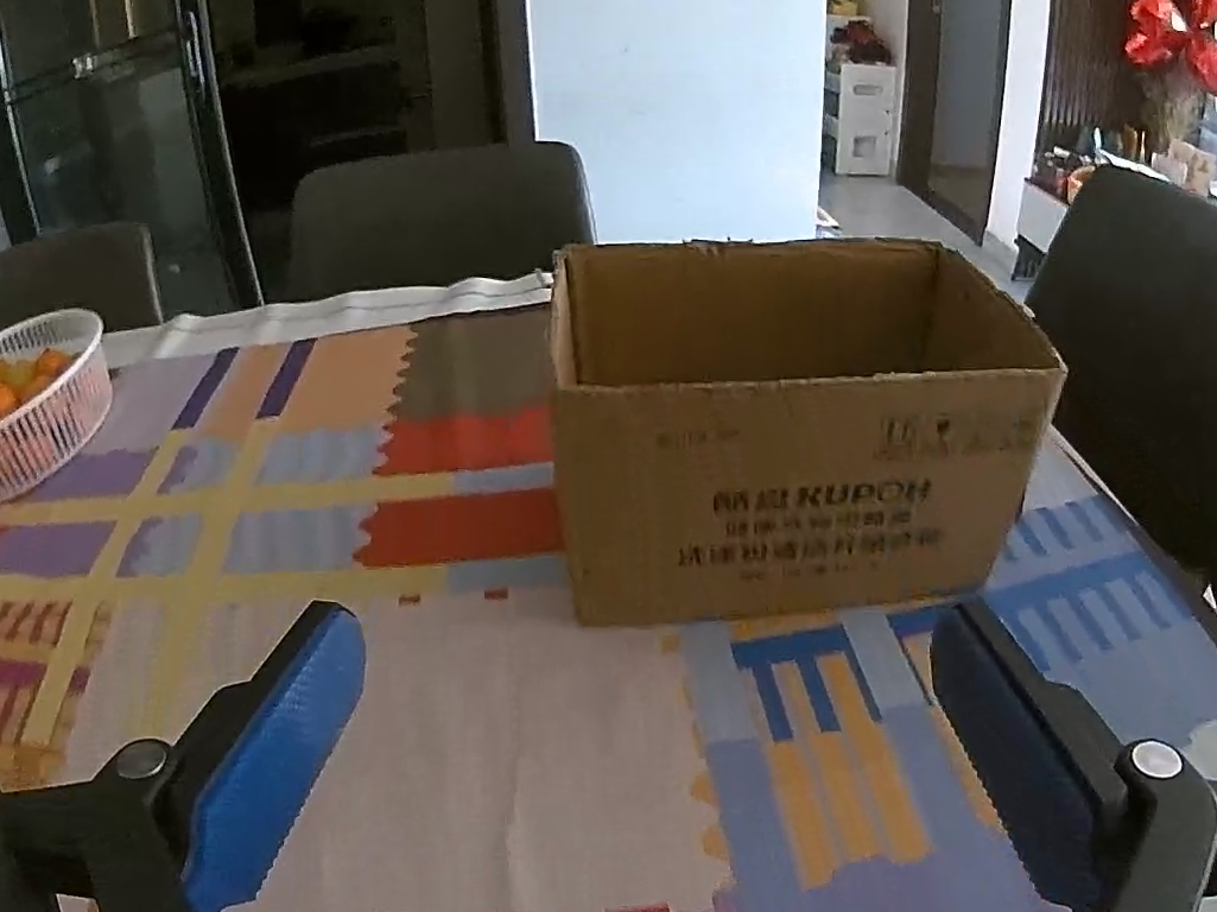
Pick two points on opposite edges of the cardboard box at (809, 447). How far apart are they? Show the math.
Real size ≈ 19.9 cm
Edges: (804, 242), (813, 609)
Size in pixels = √((813 - 804)² + (609 - 242)²) = 367 px
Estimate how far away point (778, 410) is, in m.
0.283
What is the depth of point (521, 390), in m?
0.552
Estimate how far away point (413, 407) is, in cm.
53.5
